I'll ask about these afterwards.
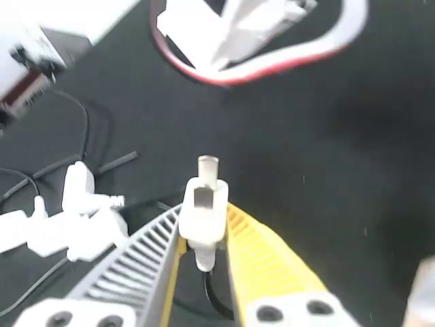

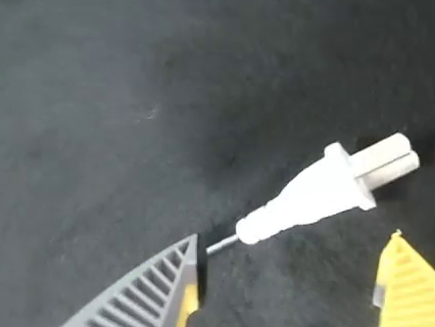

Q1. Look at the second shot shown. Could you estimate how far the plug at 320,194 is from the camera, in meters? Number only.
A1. 0.129

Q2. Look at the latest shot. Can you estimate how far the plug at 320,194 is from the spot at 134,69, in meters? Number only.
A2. 0.068

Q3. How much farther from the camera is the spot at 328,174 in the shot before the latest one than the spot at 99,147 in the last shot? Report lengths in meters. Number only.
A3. 0.148

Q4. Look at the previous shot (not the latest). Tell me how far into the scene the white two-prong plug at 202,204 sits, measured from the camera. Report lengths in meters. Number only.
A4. 0.117

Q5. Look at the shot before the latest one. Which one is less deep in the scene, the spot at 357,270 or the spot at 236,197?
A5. spot at 357,270

